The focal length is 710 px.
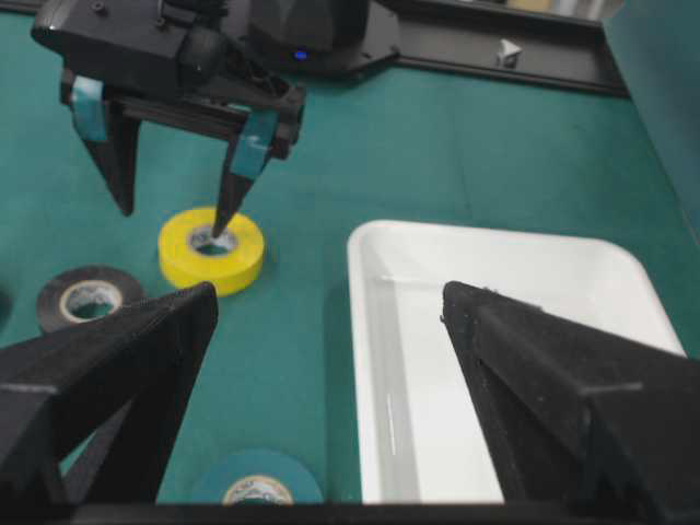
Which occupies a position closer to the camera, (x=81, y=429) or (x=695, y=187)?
(x=81, y=429)

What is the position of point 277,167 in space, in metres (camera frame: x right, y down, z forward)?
(-0.057, -0.088, 0.598)

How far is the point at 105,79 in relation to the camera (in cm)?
35.5

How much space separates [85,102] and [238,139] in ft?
0.27

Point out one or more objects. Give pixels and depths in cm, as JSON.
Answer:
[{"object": "yellow tape", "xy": [208, 265], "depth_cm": 46.8}]

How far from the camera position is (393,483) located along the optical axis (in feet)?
1.32

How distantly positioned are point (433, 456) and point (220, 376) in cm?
13.8

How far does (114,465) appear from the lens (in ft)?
0.39

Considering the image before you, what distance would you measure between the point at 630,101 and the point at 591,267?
353 millimetres

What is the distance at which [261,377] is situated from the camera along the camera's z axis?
1.451 ft

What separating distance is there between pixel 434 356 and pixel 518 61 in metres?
0.47

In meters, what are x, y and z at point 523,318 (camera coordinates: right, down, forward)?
(0.030, 0.008, 0.118)

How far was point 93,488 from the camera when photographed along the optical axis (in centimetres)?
11.7

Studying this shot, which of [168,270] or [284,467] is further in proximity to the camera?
[168,270]

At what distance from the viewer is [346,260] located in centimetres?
53.0

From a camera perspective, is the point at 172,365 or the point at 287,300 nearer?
the point at 172,365

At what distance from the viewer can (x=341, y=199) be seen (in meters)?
0.58

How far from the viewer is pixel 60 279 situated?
0.45 metres
